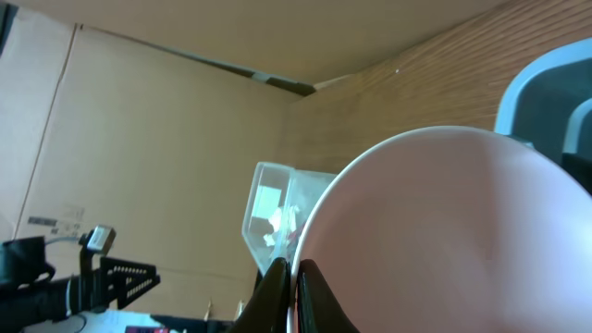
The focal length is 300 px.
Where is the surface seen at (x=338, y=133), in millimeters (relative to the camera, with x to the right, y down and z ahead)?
(87, -61, 583)

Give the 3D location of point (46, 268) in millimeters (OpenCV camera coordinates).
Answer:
(-378, 159, 455)

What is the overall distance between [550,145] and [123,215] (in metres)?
1.085

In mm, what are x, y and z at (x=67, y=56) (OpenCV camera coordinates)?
(-705, -337, 925)

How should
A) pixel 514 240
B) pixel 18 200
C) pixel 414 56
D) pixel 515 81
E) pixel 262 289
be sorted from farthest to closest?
pixel 18 200 → pixel 414 56 → pixel 515 81 → pixel 514 240 → pixel 262 289

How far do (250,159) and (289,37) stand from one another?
0.642 meters

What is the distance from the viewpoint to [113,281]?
455mm

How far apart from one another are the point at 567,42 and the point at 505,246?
0.200 metres

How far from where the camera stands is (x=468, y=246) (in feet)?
0.458

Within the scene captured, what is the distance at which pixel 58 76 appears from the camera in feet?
3.008

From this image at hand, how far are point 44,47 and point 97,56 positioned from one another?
13.7 centimetres

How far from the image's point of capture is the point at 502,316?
5.20 inches

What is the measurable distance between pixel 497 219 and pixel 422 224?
0.032 metres

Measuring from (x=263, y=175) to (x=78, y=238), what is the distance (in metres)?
0.661

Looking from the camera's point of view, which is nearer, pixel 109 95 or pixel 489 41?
pixel 489 41

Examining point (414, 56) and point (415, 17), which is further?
point (414, 56)

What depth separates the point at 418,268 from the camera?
13.8 cm

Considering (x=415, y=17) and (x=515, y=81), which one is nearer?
(x=515, y=81)

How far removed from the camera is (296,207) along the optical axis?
67.8cm

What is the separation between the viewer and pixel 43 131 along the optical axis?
908 mm

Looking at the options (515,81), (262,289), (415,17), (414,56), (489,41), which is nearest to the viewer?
(262,289)

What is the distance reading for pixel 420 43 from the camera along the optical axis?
1.313ft

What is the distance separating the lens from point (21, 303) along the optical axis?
0.416 meters
